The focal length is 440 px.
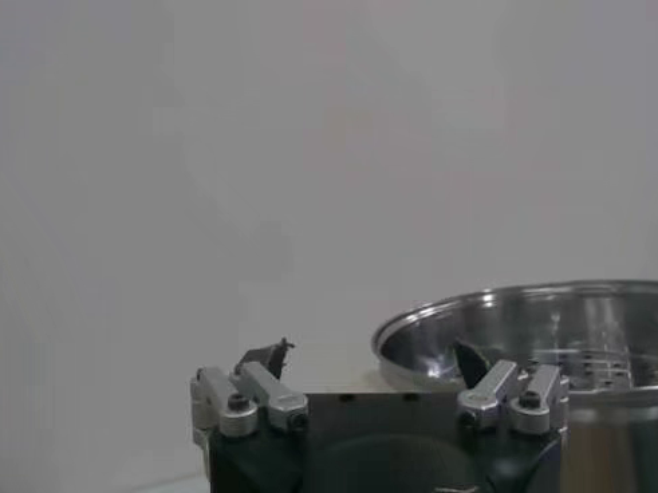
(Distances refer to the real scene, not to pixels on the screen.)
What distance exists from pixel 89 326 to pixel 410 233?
481mm

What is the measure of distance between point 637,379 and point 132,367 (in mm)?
623

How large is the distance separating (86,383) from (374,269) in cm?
44.5

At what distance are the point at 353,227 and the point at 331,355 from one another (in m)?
0.200

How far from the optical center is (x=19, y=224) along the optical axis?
604 mm

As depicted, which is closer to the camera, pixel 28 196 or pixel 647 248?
pixel 28 196

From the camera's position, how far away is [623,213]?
27.43 inches

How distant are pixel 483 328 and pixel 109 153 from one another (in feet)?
1.735

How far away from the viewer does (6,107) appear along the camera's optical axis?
58.8cm

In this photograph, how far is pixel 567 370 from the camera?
1.393 ft

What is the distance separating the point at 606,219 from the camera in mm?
697

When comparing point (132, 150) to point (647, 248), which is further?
point (647, 248)

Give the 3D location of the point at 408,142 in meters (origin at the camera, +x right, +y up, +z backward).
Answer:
(0.119, 0.155, -0.654)

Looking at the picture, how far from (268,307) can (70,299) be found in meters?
0.272

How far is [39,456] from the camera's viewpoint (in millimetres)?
639

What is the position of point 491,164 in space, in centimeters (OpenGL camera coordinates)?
(25.1, 12.7, -67.1)

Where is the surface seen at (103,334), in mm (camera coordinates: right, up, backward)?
(-317, -124, -633)

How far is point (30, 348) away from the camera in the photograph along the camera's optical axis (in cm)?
62.2

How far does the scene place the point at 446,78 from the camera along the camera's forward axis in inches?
25.53

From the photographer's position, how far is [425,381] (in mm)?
289
